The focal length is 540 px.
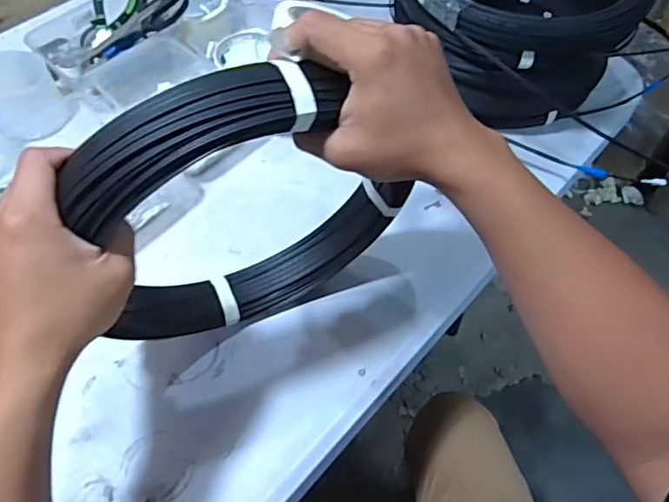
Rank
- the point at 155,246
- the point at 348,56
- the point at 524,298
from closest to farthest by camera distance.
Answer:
the point at 348,56, the point at 524,298, the point at 155,246

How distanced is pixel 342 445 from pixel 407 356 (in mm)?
105

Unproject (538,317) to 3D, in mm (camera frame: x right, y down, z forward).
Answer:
(134, 44, 355)

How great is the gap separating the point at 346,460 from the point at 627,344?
897 mm

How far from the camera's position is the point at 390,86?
1.045 feet

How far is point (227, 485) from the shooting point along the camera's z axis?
47.5cm

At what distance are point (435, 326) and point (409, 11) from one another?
37.2 centimetres

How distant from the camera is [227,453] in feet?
1.602

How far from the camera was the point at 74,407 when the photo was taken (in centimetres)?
51.1

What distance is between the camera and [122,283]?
339mm

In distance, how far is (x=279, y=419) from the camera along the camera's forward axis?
503 mm

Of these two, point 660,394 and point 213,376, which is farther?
point 213,376

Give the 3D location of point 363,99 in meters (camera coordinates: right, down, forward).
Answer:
(0.017, -0.090, 0.326)

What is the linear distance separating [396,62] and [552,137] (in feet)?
1.498

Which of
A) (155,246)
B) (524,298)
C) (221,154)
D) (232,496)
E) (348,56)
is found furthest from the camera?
(221,154)

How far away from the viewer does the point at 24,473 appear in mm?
300

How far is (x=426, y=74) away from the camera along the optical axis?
0.325 m

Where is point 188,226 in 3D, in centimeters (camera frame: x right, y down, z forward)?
(-16.7, -2.8, 62.7)

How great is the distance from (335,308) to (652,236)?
1.245m

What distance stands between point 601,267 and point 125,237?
0.983 ft

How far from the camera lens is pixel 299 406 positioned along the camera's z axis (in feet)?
1.667

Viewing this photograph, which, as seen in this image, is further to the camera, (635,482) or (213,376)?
(213,376)

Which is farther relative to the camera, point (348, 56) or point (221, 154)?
point (221, 154)
